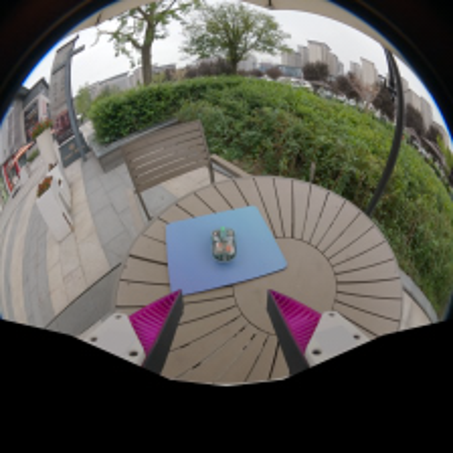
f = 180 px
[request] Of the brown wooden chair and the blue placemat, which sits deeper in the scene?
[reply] The brown wooden chair is deeper.
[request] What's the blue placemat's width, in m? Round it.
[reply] I'd estimate 0.26 metres.
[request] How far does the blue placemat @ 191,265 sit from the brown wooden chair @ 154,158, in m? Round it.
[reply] That's roughly 0.72 metres.
